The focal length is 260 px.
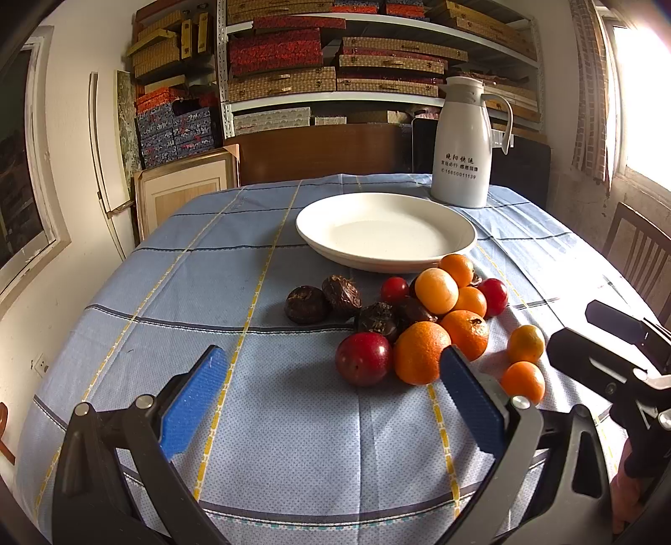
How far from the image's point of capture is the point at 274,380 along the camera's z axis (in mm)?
188

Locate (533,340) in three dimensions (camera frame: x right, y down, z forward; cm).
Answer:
(16.8, 5.4, 16.1)

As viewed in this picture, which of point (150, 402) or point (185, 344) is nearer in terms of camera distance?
point (150, 402)

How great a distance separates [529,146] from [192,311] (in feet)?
5.600

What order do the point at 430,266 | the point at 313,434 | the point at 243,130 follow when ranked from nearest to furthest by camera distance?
the point at 313,434
the point at 430,266
the point at 243,130

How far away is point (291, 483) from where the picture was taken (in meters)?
0.119

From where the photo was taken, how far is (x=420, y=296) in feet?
0.680

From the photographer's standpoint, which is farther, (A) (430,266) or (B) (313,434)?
(A) (430,266)

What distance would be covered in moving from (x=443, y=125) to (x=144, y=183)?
1.439 metres

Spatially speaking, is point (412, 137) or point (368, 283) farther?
point (412, 137)

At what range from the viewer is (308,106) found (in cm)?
112.3

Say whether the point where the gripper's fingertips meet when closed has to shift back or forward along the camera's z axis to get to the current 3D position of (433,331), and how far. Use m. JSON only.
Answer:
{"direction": "forward", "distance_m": 0.036}

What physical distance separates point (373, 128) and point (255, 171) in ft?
2.072

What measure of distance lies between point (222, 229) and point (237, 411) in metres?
0.357

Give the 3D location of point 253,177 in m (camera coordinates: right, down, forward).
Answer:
(-0.397, -0.497, 1.203)

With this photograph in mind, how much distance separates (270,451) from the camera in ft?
0.450

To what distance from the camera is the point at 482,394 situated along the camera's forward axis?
72 millimetres

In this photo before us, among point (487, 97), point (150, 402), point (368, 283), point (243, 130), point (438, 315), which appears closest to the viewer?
point (150, 402)

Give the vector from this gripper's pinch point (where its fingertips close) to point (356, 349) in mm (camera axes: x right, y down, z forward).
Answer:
(17, 16, 41)

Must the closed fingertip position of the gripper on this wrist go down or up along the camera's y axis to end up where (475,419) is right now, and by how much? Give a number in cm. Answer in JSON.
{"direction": "down", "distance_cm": 1.8}

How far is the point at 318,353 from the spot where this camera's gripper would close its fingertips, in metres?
0.087

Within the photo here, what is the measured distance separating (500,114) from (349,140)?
0.940 metres

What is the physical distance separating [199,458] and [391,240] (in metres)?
0.344

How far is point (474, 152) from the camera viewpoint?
43.6 centimetres

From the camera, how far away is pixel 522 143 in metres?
1.034

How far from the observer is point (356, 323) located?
0.229 meters

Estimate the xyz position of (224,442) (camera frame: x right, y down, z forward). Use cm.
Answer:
(-7.4, 11.5, 13.9)
